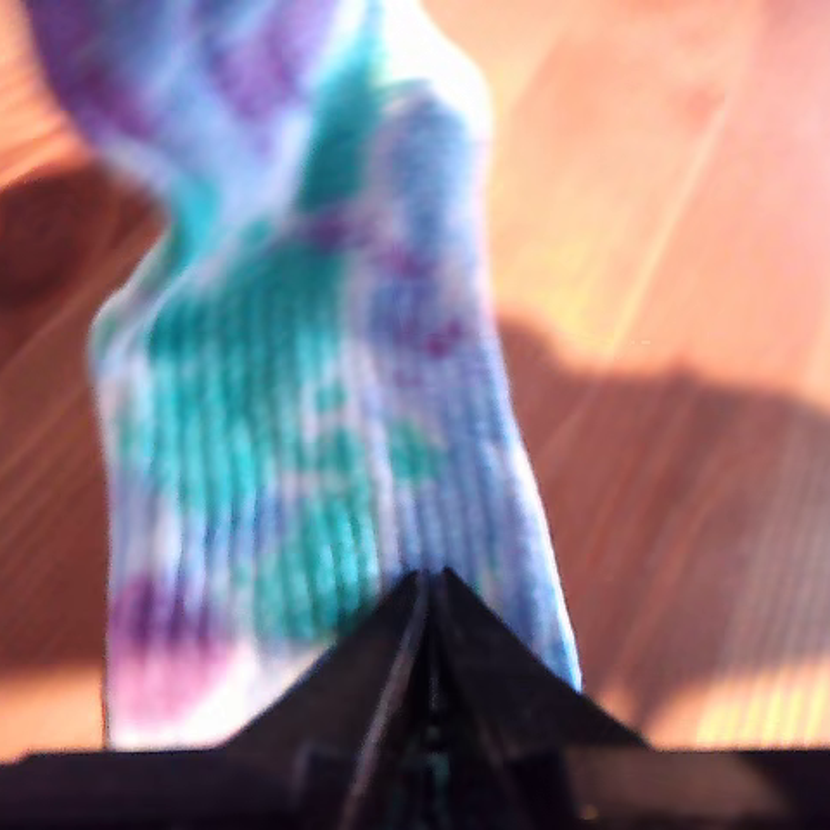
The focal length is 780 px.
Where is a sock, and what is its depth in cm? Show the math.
Position in the image: (313, 441)
Endpoints: (94, 375), (496, 330)
Size in pixels = √((496 − 94)² + (375 − 330)²) = 405 px
Real size ≈ 7.5 cm
Depth = focal length × real size / size in pixels = 780 × 7.5 / 405 = 14.4 cm
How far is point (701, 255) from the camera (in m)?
0.20
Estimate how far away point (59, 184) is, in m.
0.15
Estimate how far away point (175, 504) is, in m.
0.13
